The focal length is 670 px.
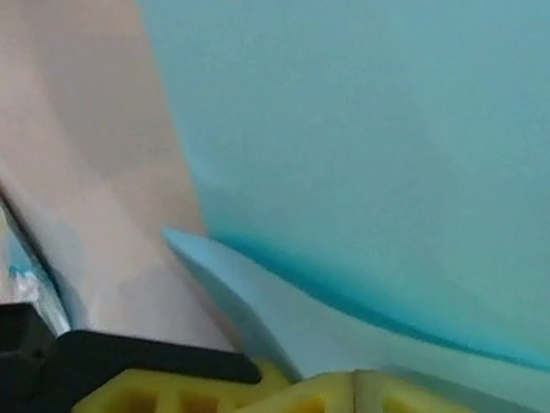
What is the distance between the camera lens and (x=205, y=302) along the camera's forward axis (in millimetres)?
180

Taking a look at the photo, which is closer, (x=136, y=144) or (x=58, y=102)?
(x=136, y=144)

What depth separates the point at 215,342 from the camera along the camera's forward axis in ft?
0.609

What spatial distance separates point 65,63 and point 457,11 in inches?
6.33

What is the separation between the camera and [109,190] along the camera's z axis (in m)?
0.218

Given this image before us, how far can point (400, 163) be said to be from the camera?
0.301ft

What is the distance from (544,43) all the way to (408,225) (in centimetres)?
3.7

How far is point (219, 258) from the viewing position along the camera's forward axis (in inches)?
5.95

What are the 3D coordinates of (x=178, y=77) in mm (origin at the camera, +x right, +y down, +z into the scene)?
(-20, -27, 141)

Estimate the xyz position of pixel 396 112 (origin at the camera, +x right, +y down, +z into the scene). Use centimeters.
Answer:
(1.7, -1.3, 8.9)

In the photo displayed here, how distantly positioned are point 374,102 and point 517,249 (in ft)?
0.092

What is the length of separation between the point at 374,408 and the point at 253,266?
2.47 inches

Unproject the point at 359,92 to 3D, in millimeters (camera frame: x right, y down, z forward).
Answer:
(12, -16, 94)

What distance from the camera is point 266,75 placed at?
0.112m

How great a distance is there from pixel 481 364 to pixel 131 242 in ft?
0.487

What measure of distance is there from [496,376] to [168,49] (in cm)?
9.3

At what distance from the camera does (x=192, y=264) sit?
16.8 cm

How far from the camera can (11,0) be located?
0.772ft

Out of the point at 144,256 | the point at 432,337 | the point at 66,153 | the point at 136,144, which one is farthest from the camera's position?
the point at 66,153

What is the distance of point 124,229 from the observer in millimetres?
220

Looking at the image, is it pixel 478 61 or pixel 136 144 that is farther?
pixel 136 144

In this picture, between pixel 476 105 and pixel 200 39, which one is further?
pixel 200 39

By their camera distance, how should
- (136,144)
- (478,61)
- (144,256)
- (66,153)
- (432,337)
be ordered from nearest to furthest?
(478,61) < (432,337) < (136,144) < (144,256) < (66,153)
